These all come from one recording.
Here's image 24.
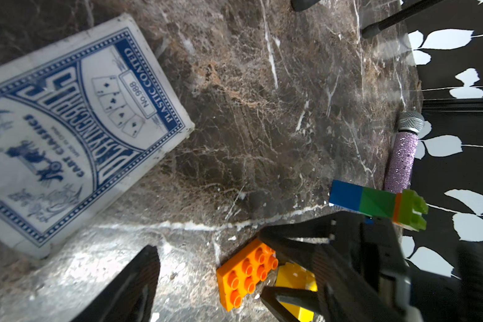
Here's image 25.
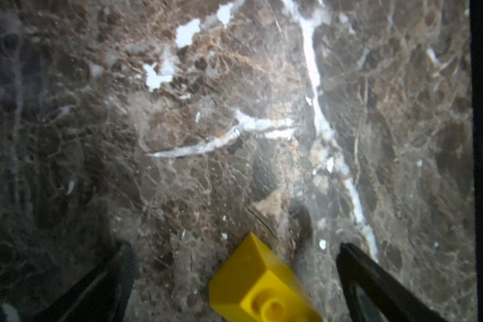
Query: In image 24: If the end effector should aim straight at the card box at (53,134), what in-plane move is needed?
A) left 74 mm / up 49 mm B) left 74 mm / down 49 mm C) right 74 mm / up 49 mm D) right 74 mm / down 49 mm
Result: A)
